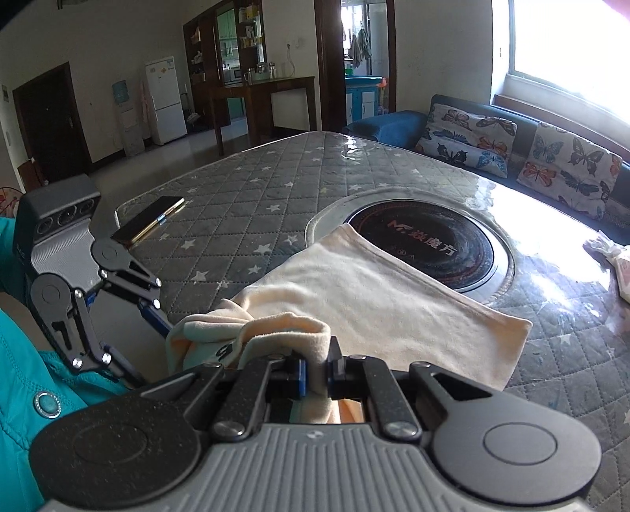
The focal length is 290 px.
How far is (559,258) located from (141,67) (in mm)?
5445

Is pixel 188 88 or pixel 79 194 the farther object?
pixel 188 88

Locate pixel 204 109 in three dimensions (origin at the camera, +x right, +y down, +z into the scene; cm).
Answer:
(-176.2, -259.8, 393.8)

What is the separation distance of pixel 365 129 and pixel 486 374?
1557 mm

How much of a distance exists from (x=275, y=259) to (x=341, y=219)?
0.138m

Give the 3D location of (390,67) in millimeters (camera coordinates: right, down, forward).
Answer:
(609, -1647, 1884)

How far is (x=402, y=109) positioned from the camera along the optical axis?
79.24 inches

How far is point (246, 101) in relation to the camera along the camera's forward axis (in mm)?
2449

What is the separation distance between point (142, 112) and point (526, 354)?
5.289 meters

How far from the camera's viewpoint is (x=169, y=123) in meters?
3.719

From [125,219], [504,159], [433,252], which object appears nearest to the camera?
[433,252]

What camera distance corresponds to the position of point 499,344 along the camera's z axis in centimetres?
24.9

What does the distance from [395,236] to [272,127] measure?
3.292 metres

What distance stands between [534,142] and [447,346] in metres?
1.785

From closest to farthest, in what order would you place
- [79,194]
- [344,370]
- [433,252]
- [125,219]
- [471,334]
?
[344,370], [79,194], [471,334], [433,252], [125,219]

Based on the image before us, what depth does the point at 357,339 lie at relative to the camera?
275mm

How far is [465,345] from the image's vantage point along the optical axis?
9.97 inches

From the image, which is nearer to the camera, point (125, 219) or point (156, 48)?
point (125, 219)

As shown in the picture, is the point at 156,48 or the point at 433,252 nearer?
the point at 433,252

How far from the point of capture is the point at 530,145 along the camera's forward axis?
131.5 centimetres

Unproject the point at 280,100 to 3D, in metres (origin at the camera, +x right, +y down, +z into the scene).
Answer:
(-0.386, -1.903, 2.845)

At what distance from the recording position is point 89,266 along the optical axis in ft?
0.714

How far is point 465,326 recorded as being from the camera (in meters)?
0.272
